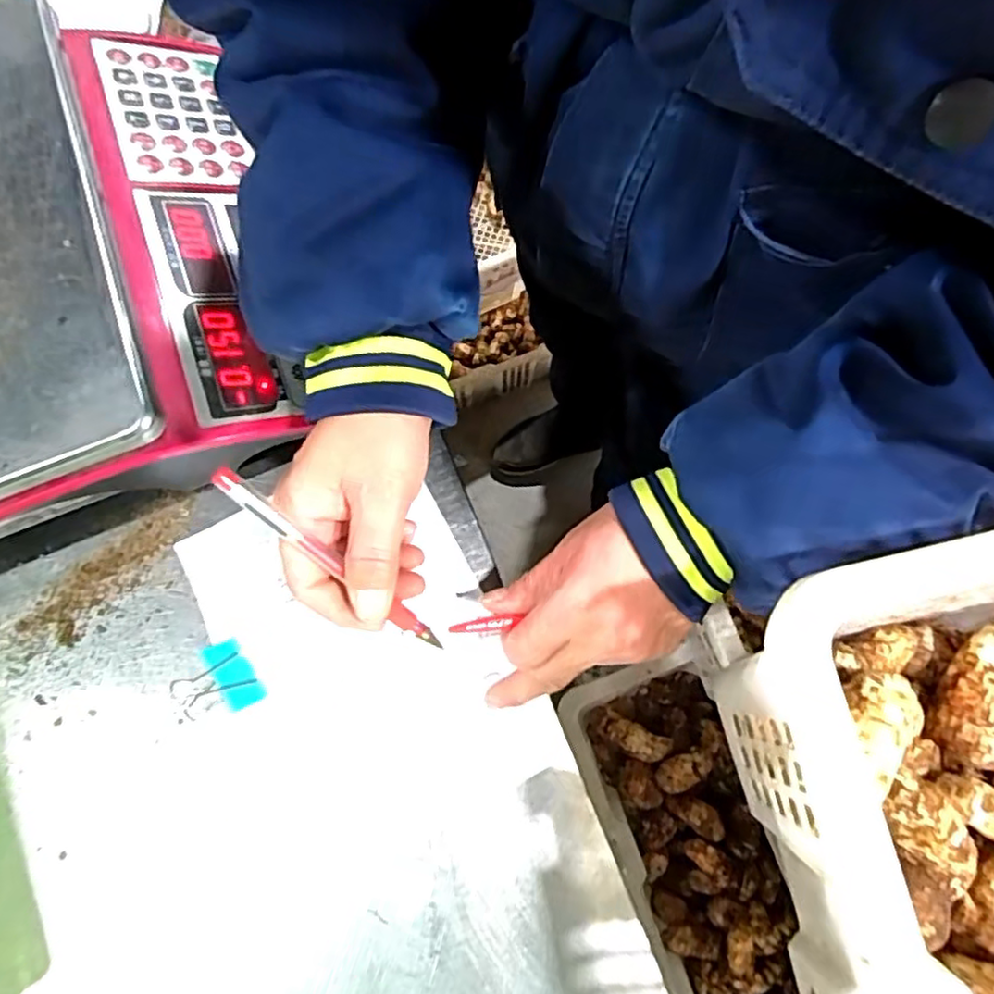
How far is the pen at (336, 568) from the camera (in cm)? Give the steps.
Edges: (215, 472), (441, 647)
True size across the view ≈ 13.0 cm
Size in the image = √((441 − 215)² + (647 − 472)²) = 286 px
Focal length ≈ 660 px
Depth = focal length × true size ÷ size in the image = 660 × 13.0 ÷ 286 = 30.0 cm
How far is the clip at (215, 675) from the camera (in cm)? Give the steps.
Edges: (183, 712), (254, 665)
True size across the view ≈ 4.7 cm
Size in the image = √((254 − 183)² + (712 − 665)²) = 85 px
Depth = focal length × true size ÷ size in the image = 660 × 4.7 ÷ 85 = 36.5 cm
